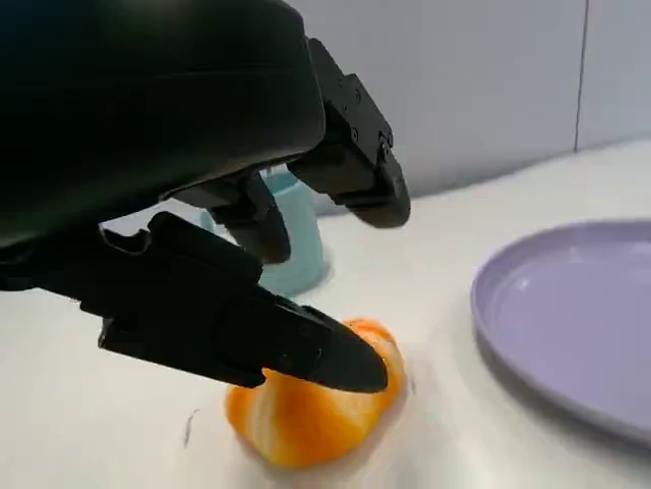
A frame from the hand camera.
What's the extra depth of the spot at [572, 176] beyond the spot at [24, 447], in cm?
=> 17.1 centimetres
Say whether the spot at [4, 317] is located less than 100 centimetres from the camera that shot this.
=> Yes
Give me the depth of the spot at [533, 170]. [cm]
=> 47.8 centimetres
